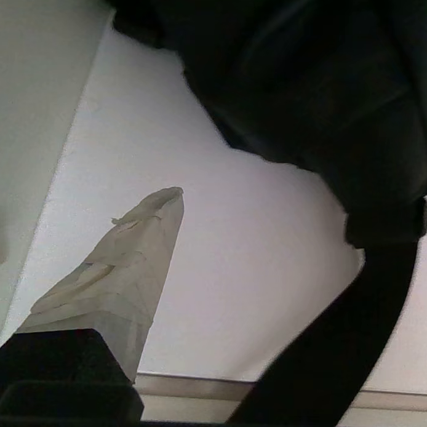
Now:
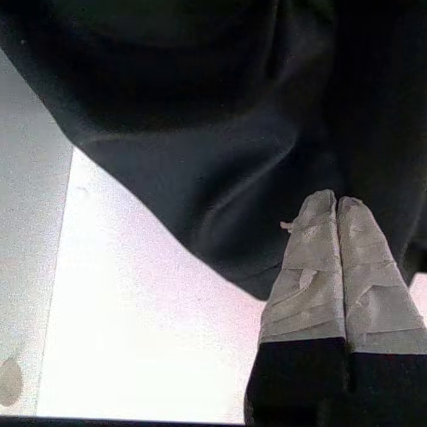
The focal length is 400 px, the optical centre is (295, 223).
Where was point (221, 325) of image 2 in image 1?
[239, 243]
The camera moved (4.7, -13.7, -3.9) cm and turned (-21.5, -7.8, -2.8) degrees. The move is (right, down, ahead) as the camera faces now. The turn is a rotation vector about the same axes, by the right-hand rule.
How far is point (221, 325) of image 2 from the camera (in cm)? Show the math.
Match in image 1: (239, 243)
Lens distortion: small
With the camera's turn undone = (239, 243) rotated by (21.5, 7.8, 2.8) degrees = (296, 87)
Disparity in y = 87 − 325 = -238 px
Pixels from centre = 87 − 223 = -136 px
Depth = (focal length × move down − pixels from centre × move ahead) ÷ disparity = (400 × (-13.7) − (-136) × (-3.9)) ÷ (-238) = (-5480 − 530.4) ÷ (-238) = -6010.4 ÷ (-238) = 25.3 cm
